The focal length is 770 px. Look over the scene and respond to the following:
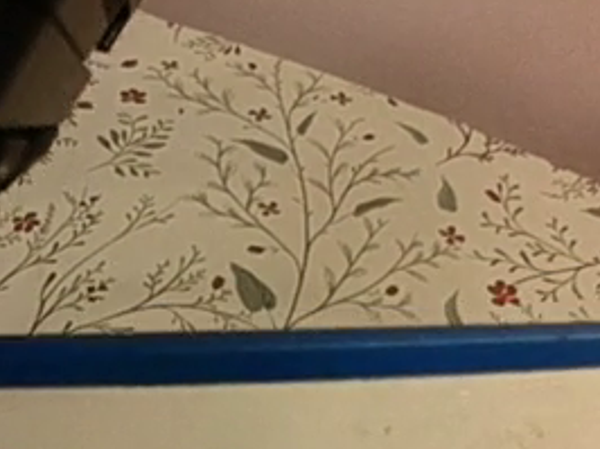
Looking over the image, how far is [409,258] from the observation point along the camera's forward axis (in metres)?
0.40

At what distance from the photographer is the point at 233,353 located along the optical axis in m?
0.09

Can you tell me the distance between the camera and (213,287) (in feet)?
1.18

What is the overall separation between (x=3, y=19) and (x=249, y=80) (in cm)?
46.5

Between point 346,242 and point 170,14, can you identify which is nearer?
point 346,242

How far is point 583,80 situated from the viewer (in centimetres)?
52.3

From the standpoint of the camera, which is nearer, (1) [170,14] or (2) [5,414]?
(2) [5,414]

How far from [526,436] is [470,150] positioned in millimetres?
402

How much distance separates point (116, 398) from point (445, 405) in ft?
0.14

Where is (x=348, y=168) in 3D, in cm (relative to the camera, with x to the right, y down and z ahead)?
(2.8, -3.3, 45.0)

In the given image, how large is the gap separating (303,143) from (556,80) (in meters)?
0.20

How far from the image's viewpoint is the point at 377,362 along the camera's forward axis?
97mm

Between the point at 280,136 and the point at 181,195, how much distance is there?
8.3 cm

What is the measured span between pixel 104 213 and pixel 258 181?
0.09 m

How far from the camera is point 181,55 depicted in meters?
0.51

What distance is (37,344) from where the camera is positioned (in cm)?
8.8

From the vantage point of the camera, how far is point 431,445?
0.332 ft

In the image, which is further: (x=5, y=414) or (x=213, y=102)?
(x=213, y=102)

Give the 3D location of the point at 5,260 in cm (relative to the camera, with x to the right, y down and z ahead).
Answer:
(-14.0, 1.5, 34.8)

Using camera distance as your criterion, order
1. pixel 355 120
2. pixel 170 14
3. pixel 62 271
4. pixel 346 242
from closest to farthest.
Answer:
pixel 62 271 → pixel 346 242 → pixel 355 120 → pixel 170 14

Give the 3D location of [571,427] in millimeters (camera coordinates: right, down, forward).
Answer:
(41, 29, 106)

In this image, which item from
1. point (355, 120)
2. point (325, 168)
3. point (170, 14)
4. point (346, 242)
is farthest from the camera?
point (170, 14)

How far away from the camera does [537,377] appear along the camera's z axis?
4.08 inches
